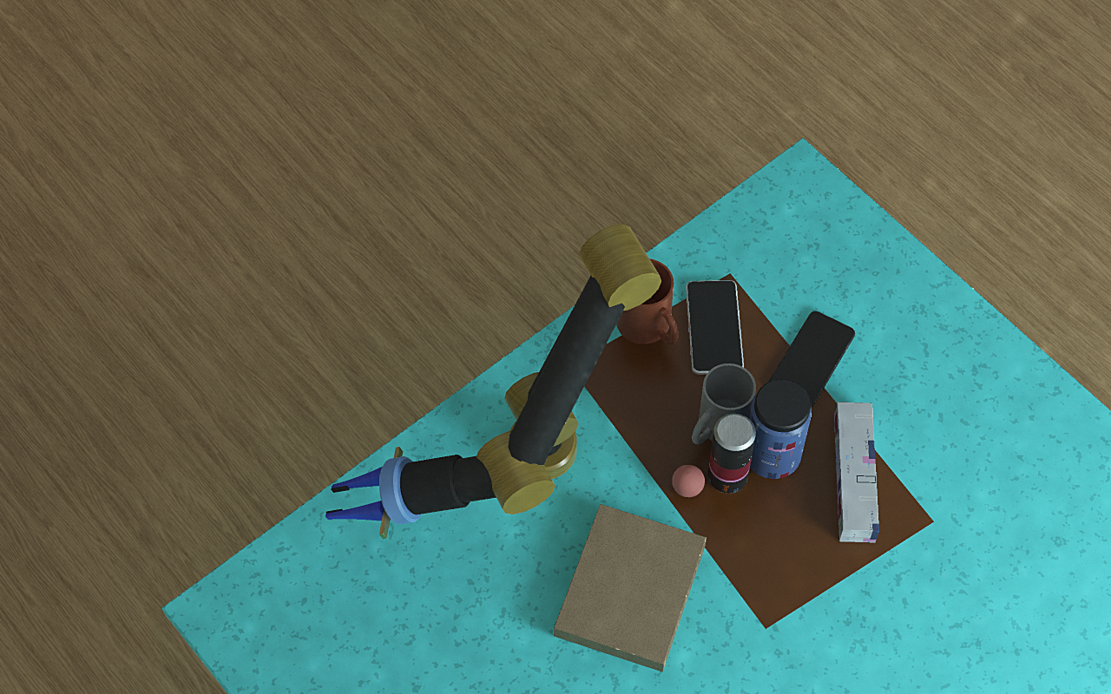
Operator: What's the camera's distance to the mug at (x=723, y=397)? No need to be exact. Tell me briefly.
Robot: Close to 2.5 m.
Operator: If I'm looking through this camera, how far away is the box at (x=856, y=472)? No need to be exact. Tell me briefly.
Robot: 2.4 m, roughly.
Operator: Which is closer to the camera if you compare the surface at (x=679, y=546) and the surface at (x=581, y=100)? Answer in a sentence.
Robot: The closer one is the surface at (x=679, y=546).
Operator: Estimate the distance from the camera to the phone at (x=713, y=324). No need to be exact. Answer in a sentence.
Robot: It's about 2.6 m away.
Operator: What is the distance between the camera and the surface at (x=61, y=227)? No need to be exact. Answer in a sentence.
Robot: I'd estimate 3.4 m.
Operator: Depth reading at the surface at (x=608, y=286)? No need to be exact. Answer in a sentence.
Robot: The surface at (x=608, y=286) sits about 2.1 m away.
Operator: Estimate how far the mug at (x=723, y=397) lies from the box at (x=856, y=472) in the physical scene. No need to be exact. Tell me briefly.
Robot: Best guess: 0.2 m.
